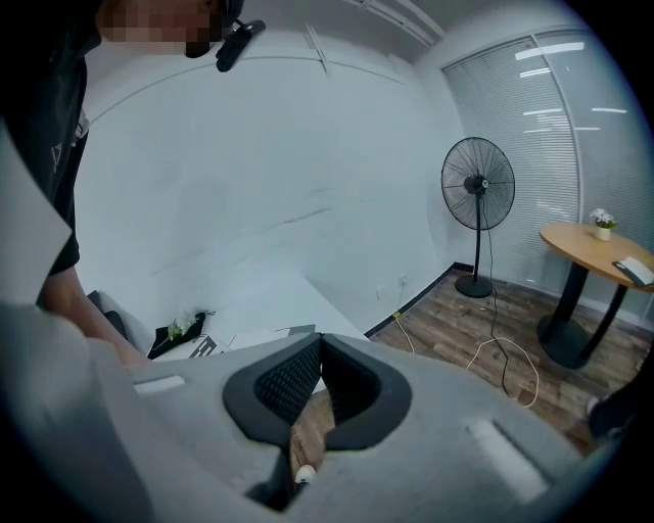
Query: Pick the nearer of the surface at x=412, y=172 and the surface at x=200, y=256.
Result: surface at x=200, y=256
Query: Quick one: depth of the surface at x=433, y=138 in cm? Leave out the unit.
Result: 116.9
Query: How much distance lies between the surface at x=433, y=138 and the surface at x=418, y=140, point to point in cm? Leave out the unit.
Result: 35.3
